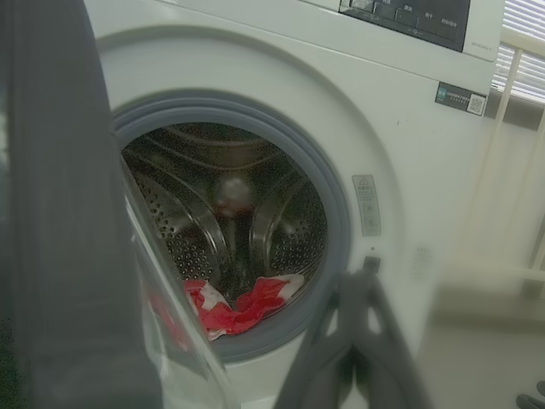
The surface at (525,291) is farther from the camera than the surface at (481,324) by 0.2 m.
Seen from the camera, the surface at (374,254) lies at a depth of 0.5 m.
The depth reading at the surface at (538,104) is 1.3 m.
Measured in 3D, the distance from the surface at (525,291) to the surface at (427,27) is 1.5 m.
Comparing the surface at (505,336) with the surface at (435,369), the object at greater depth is the surface at (505,336).
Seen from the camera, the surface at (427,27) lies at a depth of 0.4 m.
